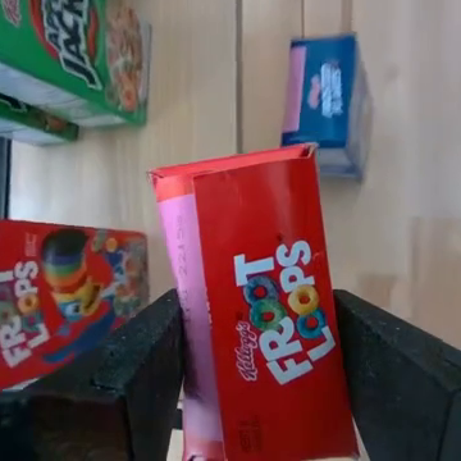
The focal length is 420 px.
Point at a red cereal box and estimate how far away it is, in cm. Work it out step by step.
Position in the image: (266, 411)
Edge pixels: (185, 321), (332, 299)
Size in the image = √((332 - 185)² + (321 - 299)²) = 149 px
Real size ≈ 3.3 cm
Depth = focal length · real size / size in the image = 420 · 3.3 / 149 = 9.3 cm
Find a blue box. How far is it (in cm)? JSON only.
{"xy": [327, 119], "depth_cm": 25.2}
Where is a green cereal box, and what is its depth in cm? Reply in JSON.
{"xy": [56, 51], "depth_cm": 20.9}
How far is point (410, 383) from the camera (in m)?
0.068
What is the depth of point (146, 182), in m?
0.276
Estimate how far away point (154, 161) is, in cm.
27.5
